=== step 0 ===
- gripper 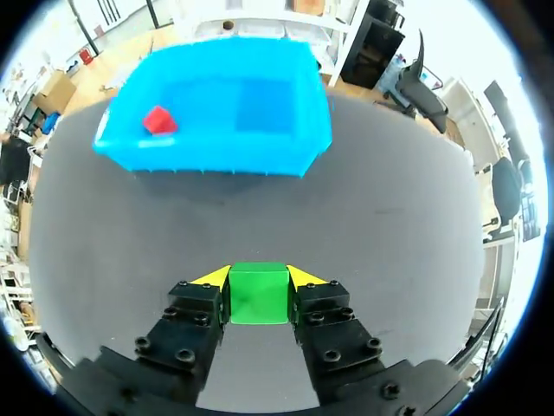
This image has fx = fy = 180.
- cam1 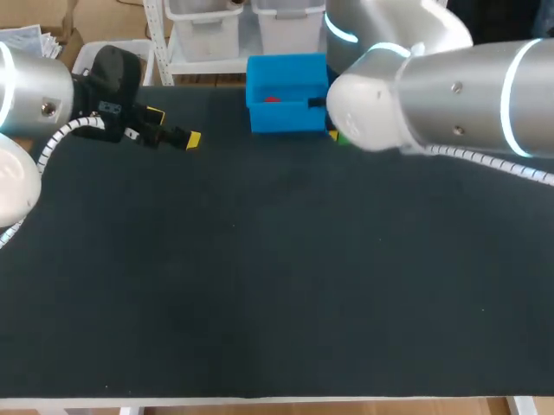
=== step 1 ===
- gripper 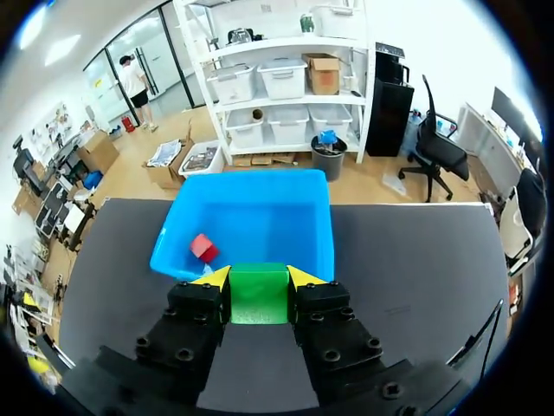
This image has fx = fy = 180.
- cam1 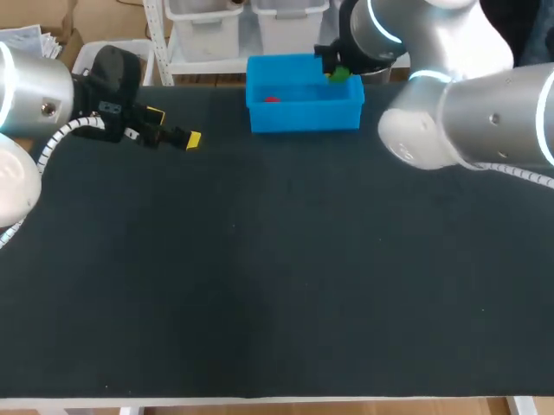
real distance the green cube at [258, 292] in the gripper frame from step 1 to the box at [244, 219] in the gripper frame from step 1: 21 cm.
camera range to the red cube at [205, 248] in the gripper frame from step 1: 25 cm.
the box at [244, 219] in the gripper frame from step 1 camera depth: 30 cm.
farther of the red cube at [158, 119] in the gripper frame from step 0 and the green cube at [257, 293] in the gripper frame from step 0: The red cube.
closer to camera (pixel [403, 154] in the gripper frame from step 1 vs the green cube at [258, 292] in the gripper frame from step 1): The green cube at [258, 292] in the gripper frame from step 1.
